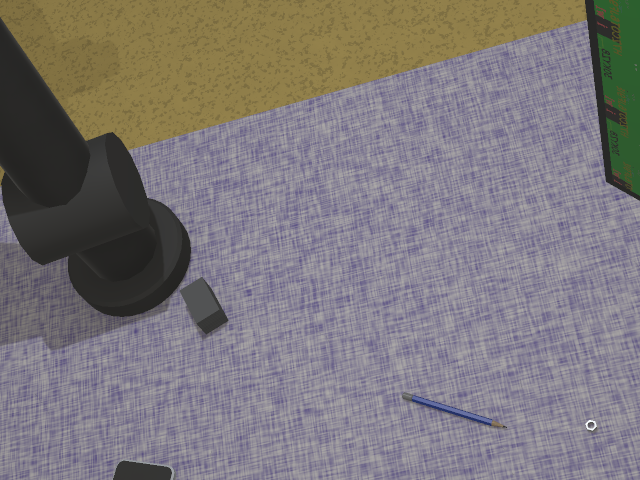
point [178, 225] distance from lens - 1.29 m
point-to-point distance point [104, 298]–the pencil at [451, 410] - 0.42 m
viewer distance to the block at [203, 305] - 1.24 m
sensor-to-pencil at [451, 410] distance - 1.12 m
point [223, 315] depth - 1.24 m
camera-to-point [376, 458] distance - 1.13 m
the block at [203, 305] ↔ point [604, 354] distance - 0.43 m
relative depth point [604, 354] wrt point [621, 67] - 0.23 m
